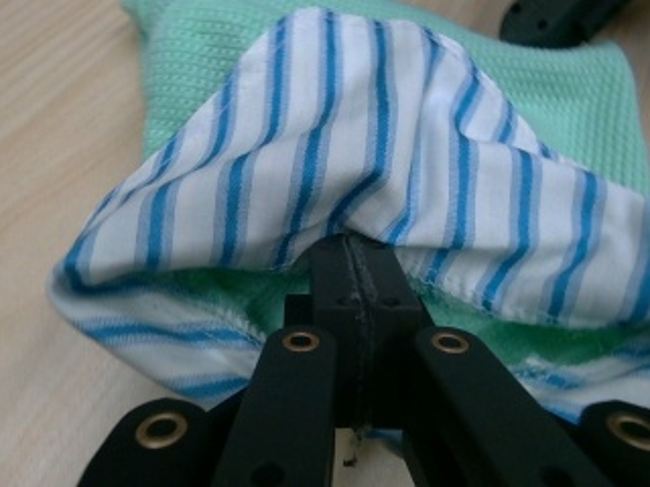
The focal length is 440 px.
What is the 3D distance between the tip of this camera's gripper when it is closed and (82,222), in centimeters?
8.2

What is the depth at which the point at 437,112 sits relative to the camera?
0.10 metres

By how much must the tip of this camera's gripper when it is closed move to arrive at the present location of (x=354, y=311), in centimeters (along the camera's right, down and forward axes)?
(0.0, 0.4, -3.6)

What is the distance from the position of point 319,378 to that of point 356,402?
20 millimetres

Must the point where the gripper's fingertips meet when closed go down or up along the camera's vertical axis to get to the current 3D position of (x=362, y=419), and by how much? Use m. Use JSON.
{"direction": "down", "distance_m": 0.024}

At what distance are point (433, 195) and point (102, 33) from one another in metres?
0.15

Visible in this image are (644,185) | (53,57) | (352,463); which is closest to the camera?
(352,463)

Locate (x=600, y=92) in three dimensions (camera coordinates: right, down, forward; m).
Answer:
(0.081, -0.045, 0.133)

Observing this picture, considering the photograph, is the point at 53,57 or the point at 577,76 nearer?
the point at 577,76

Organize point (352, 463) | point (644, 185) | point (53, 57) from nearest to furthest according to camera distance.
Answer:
point (352, 463) < point (644, 185) < point (53, 57)

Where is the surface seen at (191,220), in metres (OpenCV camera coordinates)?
(-0.026, -0.005, 0.085)

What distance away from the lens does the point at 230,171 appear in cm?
8.7

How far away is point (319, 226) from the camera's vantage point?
0.10 metres

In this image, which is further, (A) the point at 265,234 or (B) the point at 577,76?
(B) the point at 577,76

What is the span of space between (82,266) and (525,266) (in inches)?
3.54

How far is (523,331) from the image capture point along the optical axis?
101 mm

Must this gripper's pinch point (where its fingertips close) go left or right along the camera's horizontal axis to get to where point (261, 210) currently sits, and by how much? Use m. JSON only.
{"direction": "left", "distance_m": 0.018}

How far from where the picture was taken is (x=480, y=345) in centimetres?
7.1

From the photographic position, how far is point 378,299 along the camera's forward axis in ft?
0.26

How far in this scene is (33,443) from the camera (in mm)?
105

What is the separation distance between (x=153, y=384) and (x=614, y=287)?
0.350 feet

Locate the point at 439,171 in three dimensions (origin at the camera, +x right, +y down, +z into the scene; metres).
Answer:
(0.025, -0.016, 0.097)

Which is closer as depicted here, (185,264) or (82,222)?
(185,264)

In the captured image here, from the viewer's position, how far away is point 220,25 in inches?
4.84

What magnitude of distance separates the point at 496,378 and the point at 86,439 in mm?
99

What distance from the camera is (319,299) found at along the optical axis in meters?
0.08

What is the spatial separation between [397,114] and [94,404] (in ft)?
0.34
